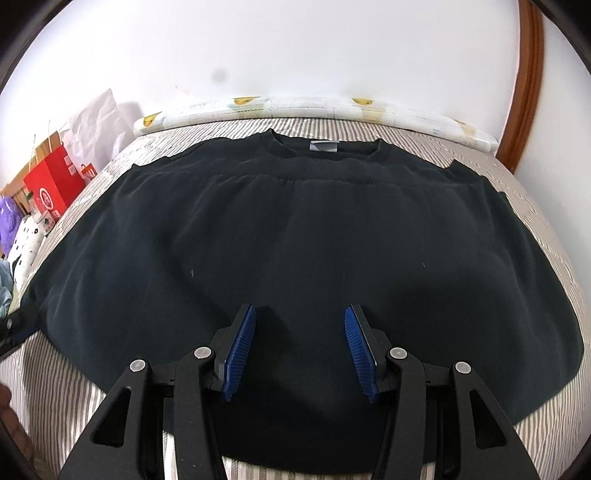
Give me the difference in range between point (309, 105) and point (293, 329), the first being farther.
Answer: The gap is 263 mm.
Give me the difference in range between point (263, 105) and point (263, 236), the first being farther.
Answer: The gap is 222 mm.
Give me the difference in range between point (443, 83) and point (264, 409), the first being farther.
Answer: The gap is 244 mm.
